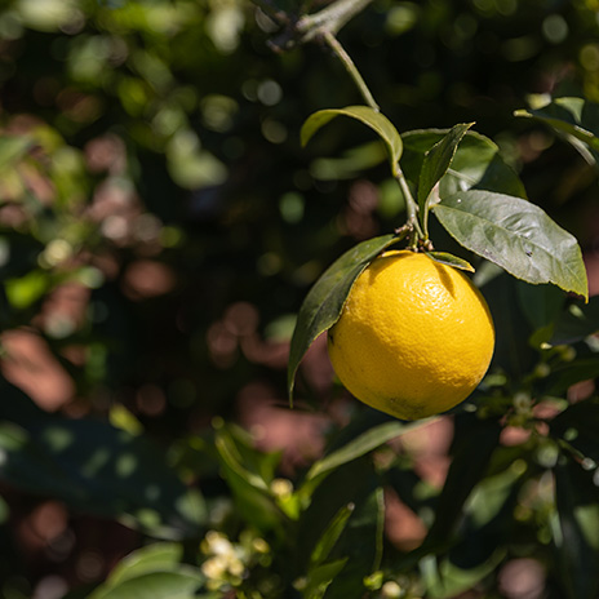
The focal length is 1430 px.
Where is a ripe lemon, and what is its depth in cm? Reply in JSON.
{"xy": [412, 336], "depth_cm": 53.6}
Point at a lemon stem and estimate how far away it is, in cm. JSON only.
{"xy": [395, 168], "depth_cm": 55.7}
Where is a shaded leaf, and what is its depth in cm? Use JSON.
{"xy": [331, 298], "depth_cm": 53.6}
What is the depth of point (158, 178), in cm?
94.0
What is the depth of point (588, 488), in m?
0.682
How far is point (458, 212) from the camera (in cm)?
54.7
